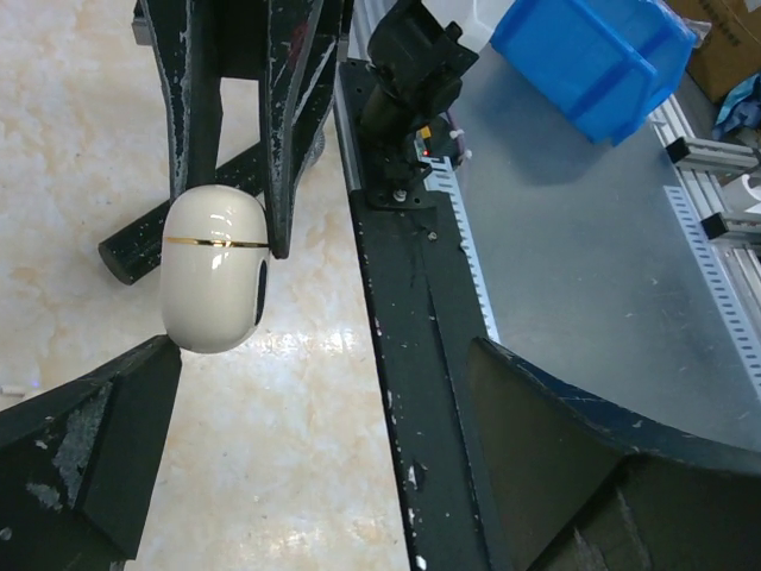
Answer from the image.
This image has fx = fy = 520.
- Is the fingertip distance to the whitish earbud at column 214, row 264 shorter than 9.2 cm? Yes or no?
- Yes
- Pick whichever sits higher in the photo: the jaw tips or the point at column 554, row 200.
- The point at column 554, row 200
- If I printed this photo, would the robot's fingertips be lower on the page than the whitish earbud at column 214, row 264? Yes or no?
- Yes
